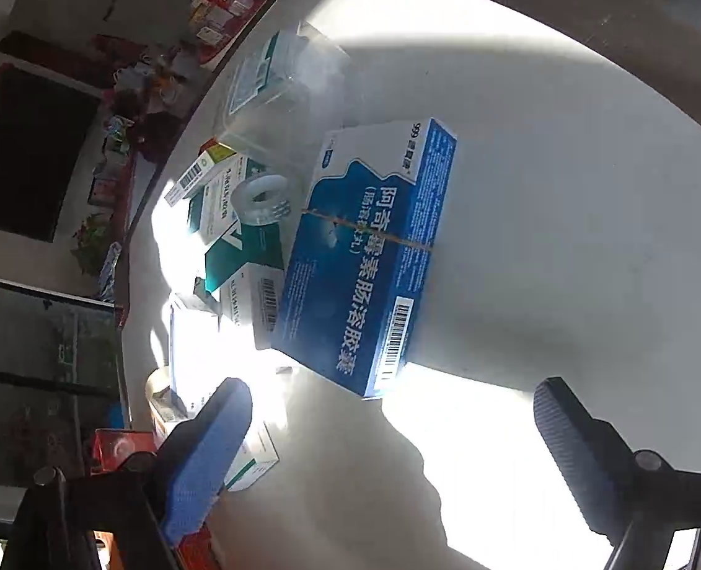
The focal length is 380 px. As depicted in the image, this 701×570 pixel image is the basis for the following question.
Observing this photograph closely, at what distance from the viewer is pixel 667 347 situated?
9.7 cm

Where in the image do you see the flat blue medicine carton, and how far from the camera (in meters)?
(369, 253), 0.166 meters

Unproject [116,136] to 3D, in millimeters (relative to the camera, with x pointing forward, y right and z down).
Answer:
(2516, -1949, -1168)

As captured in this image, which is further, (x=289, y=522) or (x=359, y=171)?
(x=289, y=522)

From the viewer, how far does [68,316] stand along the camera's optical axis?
1472 millimetres

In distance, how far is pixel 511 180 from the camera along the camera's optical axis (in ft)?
0.498

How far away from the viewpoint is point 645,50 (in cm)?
10.8

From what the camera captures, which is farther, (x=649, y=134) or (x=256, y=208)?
(x=256, y=208)

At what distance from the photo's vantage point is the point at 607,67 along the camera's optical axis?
0.122m

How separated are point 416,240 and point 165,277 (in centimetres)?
37.1

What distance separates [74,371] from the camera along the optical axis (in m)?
1.313

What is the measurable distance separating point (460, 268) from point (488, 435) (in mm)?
74

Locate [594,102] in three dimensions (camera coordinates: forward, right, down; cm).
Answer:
(12.7, 10.4, -8.0)

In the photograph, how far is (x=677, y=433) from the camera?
88 millimetres

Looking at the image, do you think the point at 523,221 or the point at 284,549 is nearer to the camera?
the point at 523,221

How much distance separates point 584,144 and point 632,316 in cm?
7.4

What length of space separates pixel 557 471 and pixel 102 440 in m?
0.368

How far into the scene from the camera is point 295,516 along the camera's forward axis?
0.684 feet
